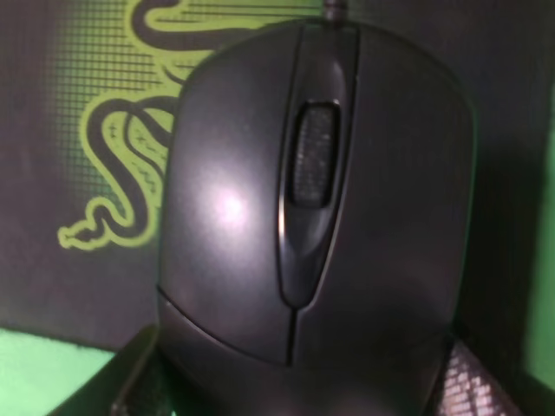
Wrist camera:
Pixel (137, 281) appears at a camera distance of 10 inches.
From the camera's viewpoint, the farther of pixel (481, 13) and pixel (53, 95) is pixel (53, 95).
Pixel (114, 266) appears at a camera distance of 10 inches.
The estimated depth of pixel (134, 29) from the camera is 10 inches.
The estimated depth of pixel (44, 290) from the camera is 11 inches.
